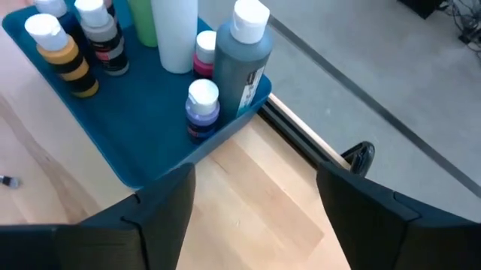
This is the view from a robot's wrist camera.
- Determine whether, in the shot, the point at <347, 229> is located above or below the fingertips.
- The point at <347, 229> appears below the fingertips in the shot.
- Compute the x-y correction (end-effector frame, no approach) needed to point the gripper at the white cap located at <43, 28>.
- About 190 mm to the left and 67 mm up.
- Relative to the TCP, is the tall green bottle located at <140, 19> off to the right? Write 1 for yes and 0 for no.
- 0
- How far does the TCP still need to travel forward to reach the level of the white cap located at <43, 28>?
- It's 145 mm.
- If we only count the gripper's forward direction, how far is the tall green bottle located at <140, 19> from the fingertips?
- Approx. 249 mm.
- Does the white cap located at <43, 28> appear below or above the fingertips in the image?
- The white cap located at <43, 28> appears above the fingertips in the image.
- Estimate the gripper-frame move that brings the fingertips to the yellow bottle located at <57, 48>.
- Using the gripper's own axes, the move from the fingertips to the yellow bottle located at <57, 48> is 189 mm to the left, 50 mm up and 155 mm forward.
